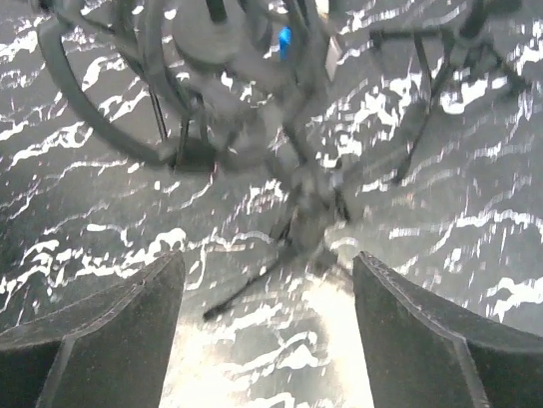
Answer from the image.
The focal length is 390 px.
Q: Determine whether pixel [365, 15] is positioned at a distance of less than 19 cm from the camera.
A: No
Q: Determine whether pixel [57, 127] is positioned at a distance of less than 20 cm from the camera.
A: No
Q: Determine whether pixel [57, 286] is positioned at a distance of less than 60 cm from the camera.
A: Yes
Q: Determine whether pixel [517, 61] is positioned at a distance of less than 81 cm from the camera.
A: Yes
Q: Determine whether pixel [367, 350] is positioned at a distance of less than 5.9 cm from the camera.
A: No
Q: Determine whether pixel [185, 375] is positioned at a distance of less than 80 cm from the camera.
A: Yes
